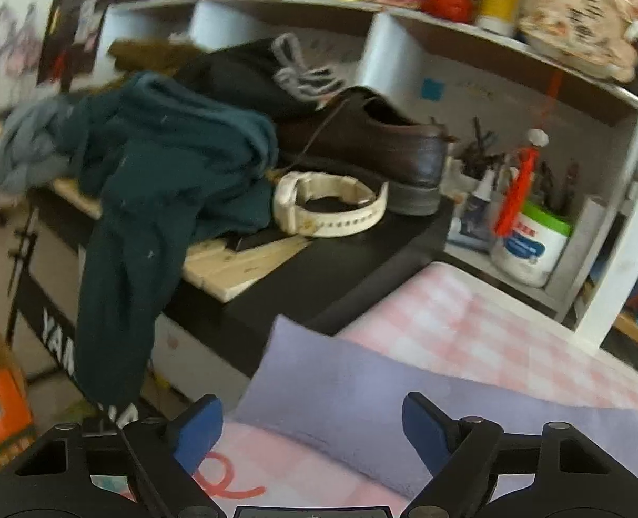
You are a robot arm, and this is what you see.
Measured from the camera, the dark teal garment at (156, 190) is 9 inches away.
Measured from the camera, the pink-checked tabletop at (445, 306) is 13 inches away.
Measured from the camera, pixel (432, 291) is 14 inches away.
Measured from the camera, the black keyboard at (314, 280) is 10 inches away.
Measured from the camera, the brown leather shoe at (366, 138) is 14 inches away.
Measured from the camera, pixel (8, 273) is 50 inches away.
